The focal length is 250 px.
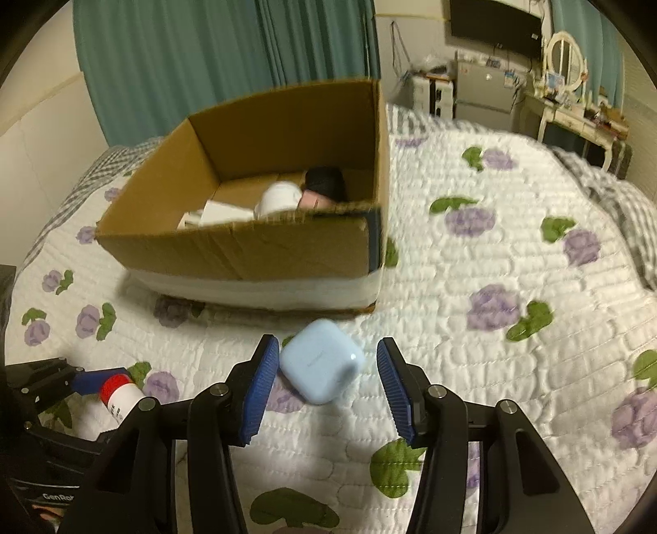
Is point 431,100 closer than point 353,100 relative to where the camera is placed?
No

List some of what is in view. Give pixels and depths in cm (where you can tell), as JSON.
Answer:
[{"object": "flowered quilt", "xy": [493, 370], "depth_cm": 12.8}, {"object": "bottle", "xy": [121, 397]}, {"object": "open cardboard box", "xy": [246, 247], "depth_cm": 11.6}, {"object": "pale blue earbud case", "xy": [322, 362], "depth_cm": 14.5}]

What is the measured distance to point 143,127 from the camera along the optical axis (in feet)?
2.783

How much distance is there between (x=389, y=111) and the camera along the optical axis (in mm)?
355

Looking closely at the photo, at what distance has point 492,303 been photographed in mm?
156

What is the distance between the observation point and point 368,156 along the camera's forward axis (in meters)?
0.257

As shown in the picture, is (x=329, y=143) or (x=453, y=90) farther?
(x=453, y=90)

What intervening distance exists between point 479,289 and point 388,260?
79 mm

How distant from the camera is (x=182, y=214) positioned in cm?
24.6

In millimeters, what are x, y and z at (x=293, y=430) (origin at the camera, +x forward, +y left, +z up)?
(138, 22, -98)

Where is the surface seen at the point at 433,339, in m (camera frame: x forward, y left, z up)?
(0.158, -0.071, -0.043)

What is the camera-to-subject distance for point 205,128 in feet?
0.775

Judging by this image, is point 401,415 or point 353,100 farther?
point 353,100

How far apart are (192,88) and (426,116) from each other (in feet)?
4.609

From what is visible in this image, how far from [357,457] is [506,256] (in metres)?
0.183

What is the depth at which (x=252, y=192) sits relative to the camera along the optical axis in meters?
0.282

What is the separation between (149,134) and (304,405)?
4.678 ft

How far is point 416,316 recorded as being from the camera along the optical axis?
17.2 centimetres
